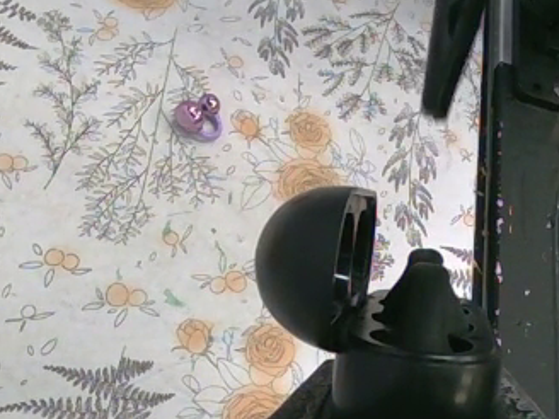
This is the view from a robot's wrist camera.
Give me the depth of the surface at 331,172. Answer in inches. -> ~18.1 in
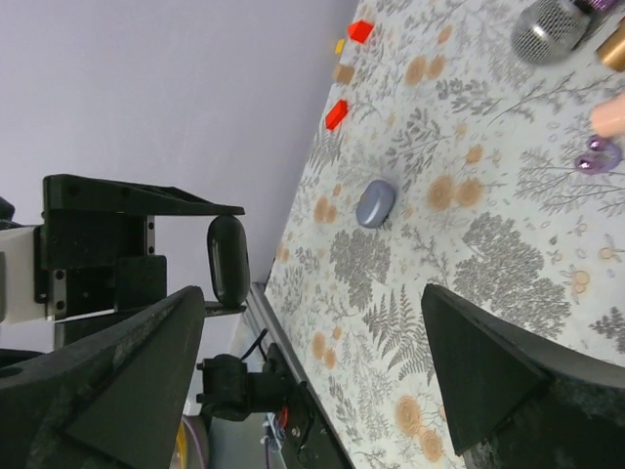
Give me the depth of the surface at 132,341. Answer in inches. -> ~3.6 in
